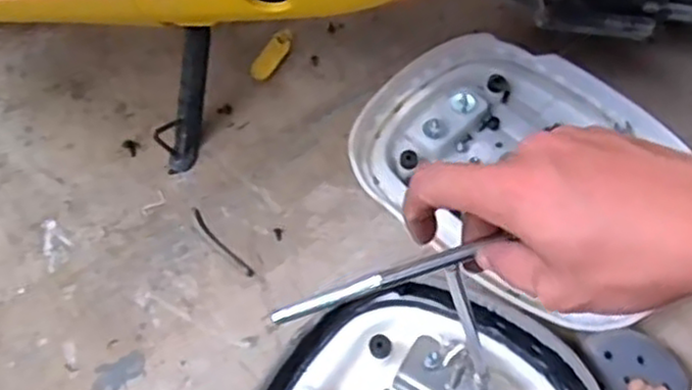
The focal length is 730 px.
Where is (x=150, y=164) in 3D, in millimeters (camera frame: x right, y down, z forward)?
(-223, -34, 838)

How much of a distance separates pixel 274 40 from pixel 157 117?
0.168 meters

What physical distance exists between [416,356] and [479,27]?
0.440m

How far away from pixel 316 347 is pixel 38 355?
0.997 feet

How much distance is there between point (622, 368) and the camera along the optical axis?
63.8 centimetres

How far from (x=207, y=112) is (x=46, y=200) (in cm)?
20.5

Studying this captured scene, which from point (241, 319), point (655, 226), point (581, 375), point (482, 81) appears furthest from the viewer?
point (482, 81)

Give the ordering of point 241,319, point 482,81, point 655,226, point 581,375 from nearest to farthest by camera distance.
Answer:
point 655,226, point 581,375, point 241,319, point 482,81

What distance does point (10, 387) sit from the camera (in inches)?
28.59

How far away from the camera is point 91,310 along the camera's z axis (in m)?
0.759

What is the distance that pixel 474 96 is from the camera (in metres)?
0.823

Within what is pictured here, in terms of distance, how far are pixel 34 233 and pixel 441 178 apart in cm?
62.1

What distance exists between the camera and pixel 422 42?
0.890 m

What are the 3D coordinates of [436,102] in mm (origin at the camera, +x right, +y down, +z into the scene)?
(103, -105, 832)

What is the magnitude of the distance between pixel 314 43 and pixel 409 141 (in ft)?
0.628

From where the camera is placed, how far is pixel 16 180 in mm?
843

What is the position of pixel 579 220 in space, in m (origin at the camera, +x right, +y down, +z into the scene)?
(0.089, 0.010, 0.280)

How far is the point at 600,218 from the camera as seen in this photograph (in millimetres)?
277

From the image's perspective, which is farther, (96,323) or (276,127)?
(276,127)

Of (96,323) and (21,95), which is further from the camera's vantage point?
(21,95)

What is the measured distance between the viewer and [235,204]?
80.3 centimetres

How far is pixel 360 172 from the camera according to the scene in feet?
2.563
